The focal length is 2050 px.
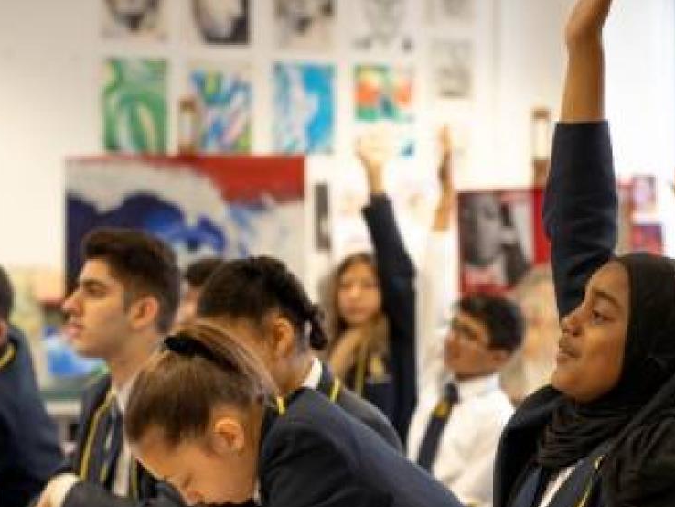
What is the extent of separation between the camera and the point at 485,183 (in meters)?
11.6

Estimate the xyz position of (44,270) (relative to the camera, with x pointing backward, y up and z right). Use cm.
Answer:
(-1012, -8, -145)

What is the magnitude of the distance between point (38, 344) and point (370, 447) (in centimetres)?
598

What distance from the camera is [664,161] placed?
1136cm

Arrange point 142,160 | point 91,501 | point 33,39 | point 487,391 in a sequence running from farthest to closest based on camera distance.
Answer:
point 33,39
point 142,160
point 487,391
point 91,501

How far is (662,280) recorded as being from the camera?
10.9 ft

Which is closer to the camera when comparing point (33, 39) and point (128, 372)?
point (128, 372)

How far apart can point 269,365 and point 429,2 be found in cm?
713

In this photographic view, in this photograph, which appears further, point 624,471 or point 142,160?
point 142,160

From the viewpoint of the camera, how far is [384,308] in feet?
25.5

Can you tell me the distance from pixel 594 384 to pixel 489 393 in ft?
12.6

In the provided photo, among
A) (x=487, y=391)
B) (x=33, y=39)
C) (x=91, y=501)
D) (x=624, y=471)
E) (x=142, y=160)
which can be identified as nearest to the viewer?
(x=624, y=471)

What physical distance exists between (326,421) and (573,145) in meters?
0.69

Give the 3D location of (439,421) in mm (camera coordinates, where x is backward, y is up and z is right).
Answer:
(-7181, -588, 357)

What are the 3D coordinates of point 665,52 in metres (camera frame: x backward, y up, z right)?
(-11.35, 1.10, 1.80)

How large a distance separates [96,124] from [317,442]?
22.3 ft

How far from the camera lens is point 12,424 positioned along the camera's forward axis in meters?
5.92

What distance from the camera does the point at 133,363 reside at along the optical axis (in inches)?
207

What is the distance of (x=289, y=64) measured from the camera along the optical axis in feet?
36.1

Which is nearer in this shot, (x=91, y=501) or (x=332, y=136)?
(x=91, y=501)

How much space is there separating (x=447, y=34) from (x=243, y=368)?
305 inches

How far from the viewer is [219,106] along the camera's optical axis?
427 inches

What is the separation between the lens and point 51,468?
5996 mm
